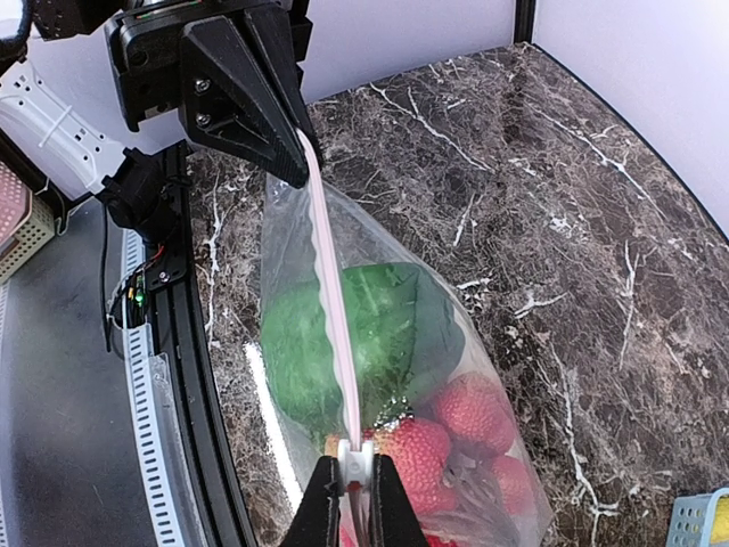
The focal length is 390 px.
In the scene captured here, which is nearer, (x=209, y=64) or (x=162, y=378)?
(x=209, y=64)

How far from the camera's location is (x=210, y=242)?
52.1 cm

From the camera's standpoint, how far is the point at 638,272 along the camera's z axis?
0.39 meters

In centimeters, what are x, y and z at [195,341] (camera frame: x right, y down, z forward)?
(-19.7, 8.3, 45.4)

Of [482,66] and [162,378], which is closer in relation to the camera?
[162,378]

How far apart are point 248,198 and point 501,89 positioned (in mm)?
449

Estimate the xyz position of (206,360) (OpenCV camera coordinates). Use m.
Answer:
(-0.175, 0.102, 0.434)

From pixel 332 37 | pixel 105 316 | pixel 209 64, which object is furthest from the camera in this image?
pixel 332 37

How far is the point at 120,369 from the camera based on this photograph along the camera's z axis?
44.8 cm

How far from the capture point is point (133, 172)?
0.42m

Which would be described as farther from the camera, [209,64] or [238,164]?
[238,164]

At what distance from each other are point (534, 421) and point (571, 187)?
0.31 m

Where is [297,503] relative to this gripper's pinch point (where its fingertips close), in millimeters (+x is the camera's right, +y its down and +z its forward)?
(-56, 177, 249)

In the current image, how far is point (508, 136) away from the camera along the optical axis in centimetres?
52.1

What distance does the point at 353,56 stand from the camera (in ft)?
2.04

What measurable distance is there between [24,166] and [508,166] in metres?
0.82

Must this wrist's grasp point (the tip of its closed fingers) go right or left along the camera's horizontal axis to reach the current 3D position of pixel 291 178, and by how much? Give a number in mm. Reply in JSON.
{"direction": "left", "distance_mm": 25}

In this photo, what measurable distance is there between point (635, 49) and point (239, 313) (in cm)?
70.4

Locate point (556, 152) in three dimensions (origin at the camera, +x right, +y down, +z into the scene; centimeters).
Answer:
(29.2, -17.6, 49.3)

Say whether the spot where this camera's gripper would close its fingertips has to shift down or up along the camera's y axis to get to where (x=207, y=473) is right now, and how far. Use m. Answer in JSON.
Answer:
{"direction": "down", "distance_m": 0.165}

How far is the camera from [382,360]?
0.14 metres

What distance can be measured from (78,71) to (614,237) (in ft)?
2.71

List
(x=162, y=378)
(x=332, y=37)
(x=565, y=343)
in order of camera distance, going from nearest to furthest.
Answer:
1. (x=565, y=343)
2. (x=162, y=378)
3. (x=332, y=37)

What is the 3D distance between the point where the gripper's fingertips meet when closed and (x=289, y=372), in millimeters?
58

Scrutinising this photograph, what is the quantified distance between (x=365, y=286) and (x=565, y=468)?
0.32m

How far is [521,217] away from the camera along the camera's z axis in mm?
453

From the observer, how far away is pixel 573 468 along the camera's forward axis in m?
0.31
